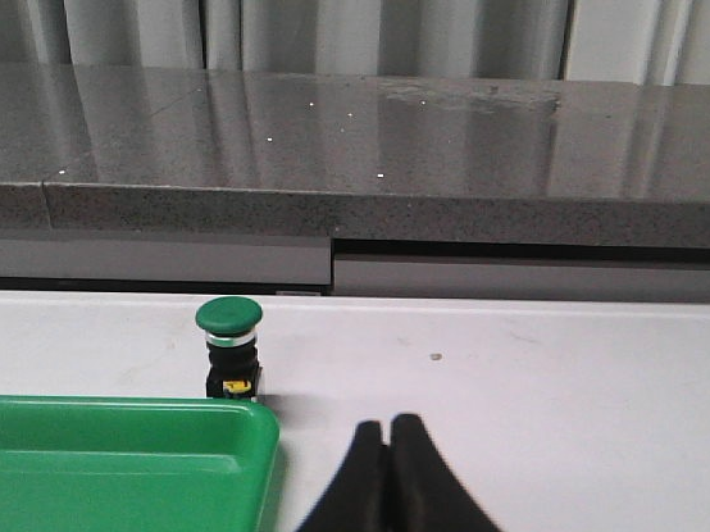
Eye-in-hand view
1. To aim the TCP right at the green tray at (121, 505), is that up or down in the image?
down
2. can u tell if the green tray is left or right of gripper
left
3. Tell me the distance from the viewpoint to the green tray.
339 millimeters
